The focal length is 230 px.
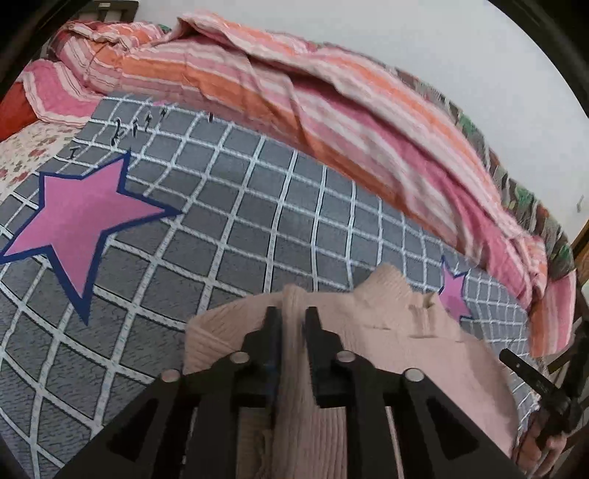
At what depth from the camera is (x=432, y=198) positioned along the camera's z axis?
29.3 centimetres

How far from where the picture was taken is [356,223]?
10.12 inches

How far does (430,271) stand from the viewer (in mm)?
275

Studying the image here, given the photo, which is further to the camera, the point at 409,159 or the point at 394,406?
the point at 409,159

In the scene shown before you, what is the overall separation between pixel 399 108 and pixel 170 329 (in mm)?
355

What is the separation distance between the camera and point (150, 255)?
137 mm

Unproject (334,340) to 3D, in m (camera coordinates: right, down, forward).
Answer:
(0.018, 0.036, 0.090)

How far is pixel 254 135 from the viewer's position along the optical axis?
236 millimetres

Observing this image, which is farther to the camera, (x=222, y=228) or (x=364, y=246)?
(x=364, y=246)

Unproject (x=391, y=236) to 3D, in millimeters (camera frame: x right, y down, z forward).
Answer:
(129, -26, 270)

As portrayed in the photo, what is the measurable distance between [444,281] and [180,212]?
1.142ft

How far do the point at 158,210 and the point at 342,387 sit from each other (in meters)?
0.182

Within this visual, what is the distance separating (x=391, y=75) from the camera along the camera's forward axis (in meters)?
0.261

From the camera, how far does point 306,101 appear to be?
249 mm

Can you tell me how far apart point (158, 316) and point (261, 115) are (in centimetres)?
27.0

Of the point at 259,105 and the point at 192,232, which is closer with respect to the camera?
the point at 192,232

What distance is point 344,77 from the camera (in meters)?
0.220
